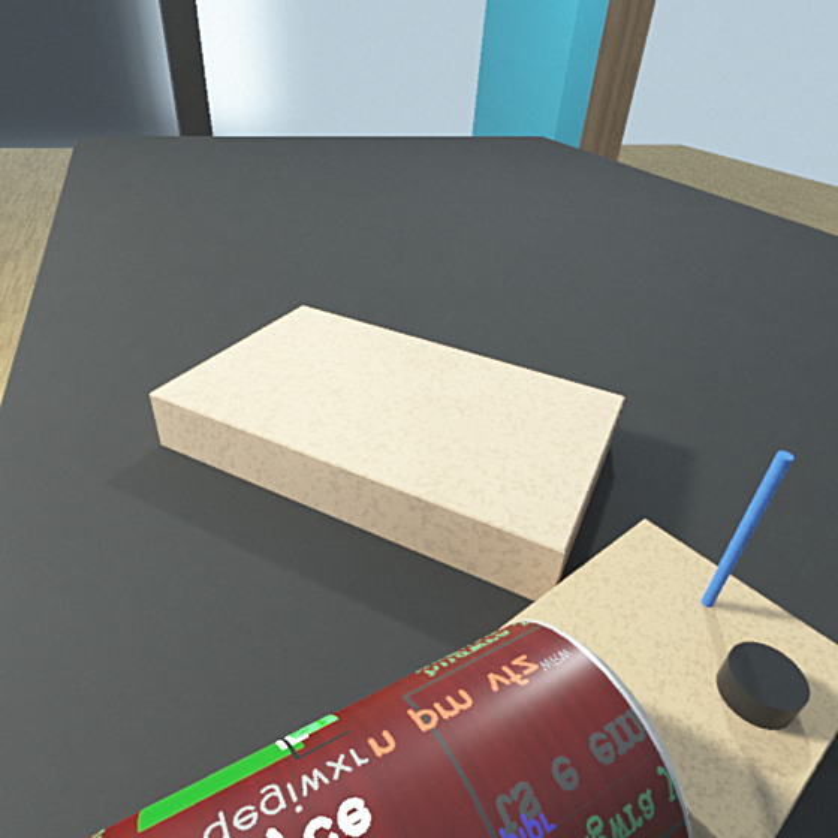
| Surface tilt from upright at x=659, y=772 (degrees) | 56 |
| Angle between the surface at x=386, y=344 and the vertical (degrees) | 90 |
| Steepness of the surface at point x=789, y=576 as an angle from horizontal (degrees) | 0 |
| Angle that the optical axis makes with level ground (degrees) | 34 |
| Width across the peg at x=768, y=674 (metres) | 0.021 |
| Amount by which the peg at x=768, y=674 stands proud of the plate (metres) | 0.010 |
